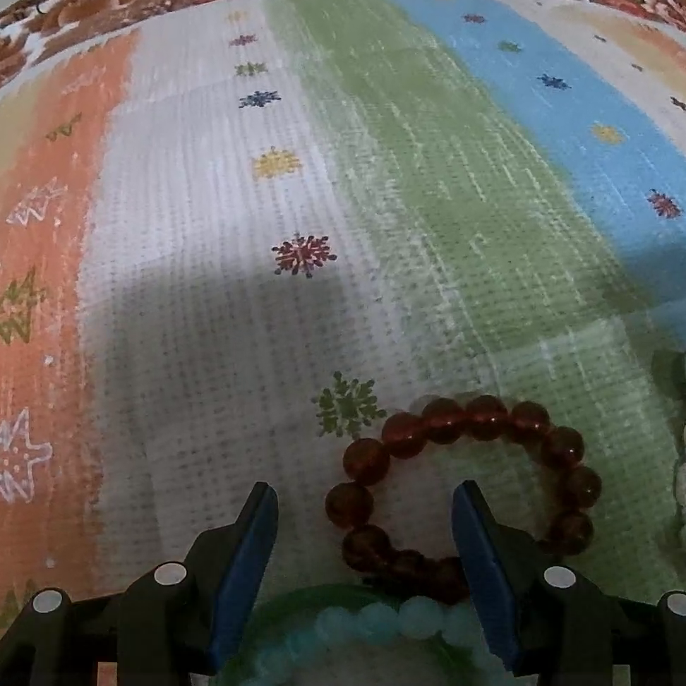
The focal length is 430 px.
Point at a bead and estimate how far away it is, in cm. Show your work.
Position in the image: (365, 459)
Endpoints: (352, 443), (381, 480)
Apparent span = √((381 − 352)² + (480 − 443)²) = 47 px
Physical span ≈ 1.3 cm
Depth = focal length × physical span / apparent span = 430 × 1.3 / 47 = 11.9 cm
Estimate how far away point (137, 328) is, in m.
0.142
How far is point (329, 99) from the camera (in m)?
0.195
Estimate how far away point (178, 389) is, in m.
0.133
